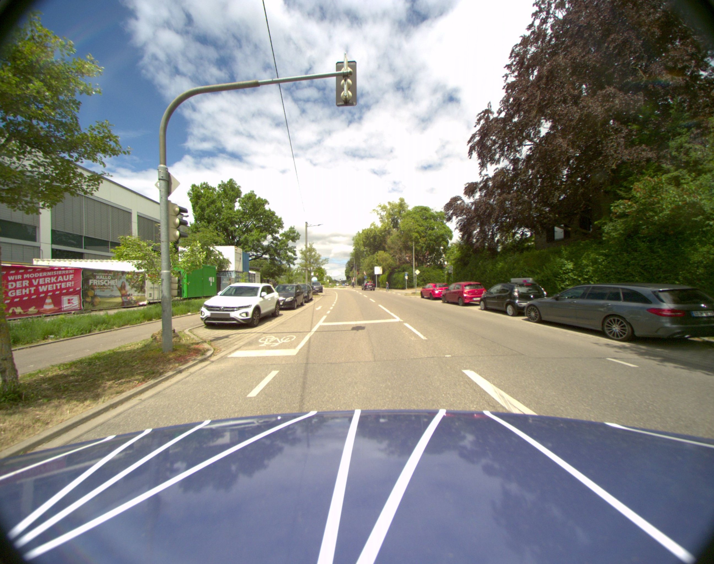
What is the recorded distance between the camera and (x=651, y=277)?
9.13 metres

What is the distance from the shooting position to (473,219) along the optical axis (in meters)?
19.4

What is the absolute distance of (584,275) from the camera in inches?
462

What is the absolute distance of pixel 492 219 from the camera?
20194 millimetres

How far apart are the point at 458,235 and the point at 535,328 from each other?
17.8 meters

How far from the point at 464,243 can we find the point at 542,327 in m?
15.5

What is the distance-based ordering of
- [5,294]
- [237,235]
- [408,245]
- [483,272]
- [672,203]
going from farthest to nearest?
[408,245]
[237,235]
[483,272]
[5,294]
[672,203]

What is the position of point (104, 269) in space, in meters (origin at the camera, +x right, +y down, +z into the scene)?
(-15.09, -0.91, 14.91)

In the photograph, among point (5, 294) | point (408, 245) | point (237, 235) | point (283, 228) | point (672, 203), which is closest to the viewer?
point (672, 203)

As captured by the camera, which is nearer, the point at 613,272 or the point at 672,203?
the point at 672,203

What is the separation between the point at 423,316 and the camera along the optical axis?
1092cm

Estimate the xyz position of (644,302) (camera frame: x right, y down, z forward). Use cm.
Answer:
(672, 42, 588)

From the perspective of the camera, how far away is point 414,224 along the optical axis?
45.4 m

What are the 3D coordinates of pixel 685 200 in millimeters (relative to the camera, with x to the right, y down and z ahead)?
(10042, -2589, 7694)

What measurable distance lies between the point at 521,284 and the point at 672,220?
7544mm

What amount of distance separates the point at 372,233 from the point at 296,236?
79.9 feet

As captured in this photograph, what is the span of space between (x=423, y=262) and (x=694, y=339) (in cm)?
4293

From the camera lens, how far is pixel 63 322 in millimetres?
7297

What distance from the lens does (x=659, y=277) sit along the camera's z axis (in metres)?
8.79

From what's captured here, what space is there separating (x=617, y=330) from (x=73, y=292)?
19.9 m

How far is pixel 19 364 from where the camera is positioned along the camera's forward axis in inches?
196

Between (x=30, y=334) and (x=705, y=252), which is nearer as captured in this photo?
(x=30, y=334)
